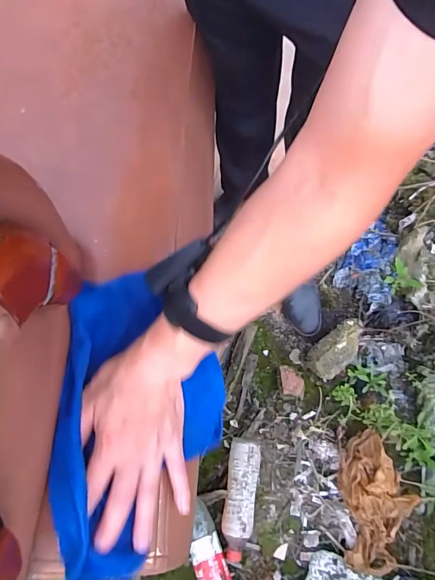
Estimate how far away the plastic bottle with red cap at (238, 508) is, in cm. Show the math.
Endpoints: (247, 440), (233, 563)
True span: about 25.8 cm
Apparent span = sqrt((247 - 233)^2 + (563 - 440)^2) = 124 px
Focal length: about 390 px
Depth = focal length * true span / apparent span = 390 * 25.8 / 124 = 81.1 cm
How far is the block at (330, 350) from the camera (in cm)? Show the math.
Endpoints: (308, 368), (361, 324)
True span: about 16.3 cm
Apparent span = sqrt((361 - 308)^2 + (368 - 324)^2) = 69 px
Depth = focal length * true span / apparent span = 390 * 16.3 / 69 = 92.1 cm
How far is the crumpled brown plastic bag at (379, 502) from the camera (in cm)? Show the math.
Endpoints: (370, 428), (383, 575)
True span: about 29.6 cm
Apparent span = sqrt((383 - 370)^2 + (575 - 428)^2) = 148 px
Depth = focal length * true span / apparent span = 390 * 29.6 / 148 = 78.0 cm
